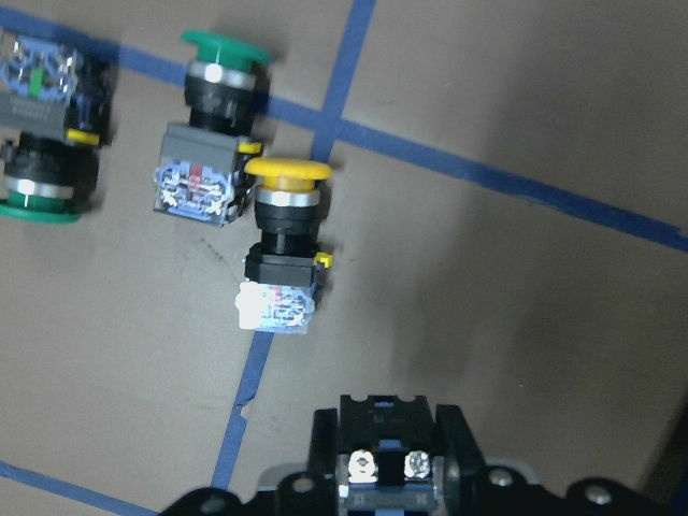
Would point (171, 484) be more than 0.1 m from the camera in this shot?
yes
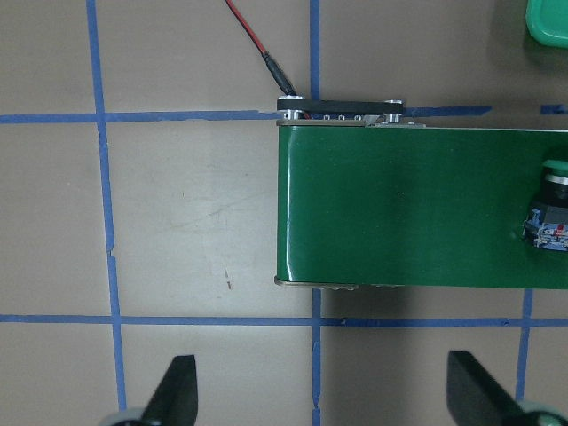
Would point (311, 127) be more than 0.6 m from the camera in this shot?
no
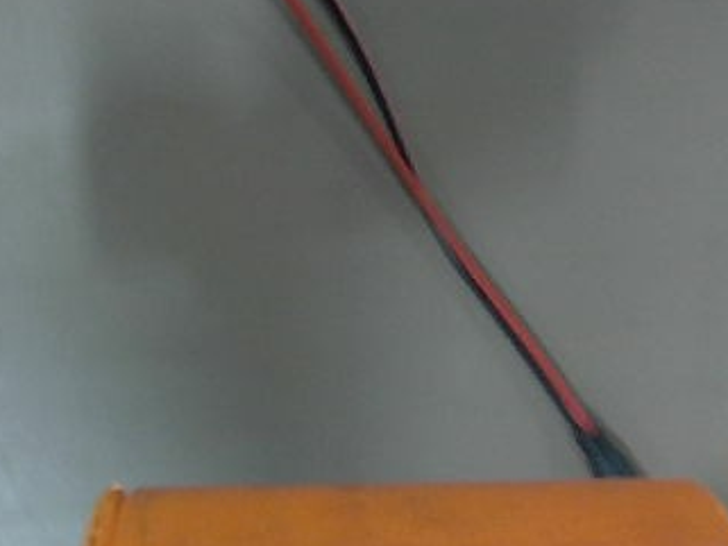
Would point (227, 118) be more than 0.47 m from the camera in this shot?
no
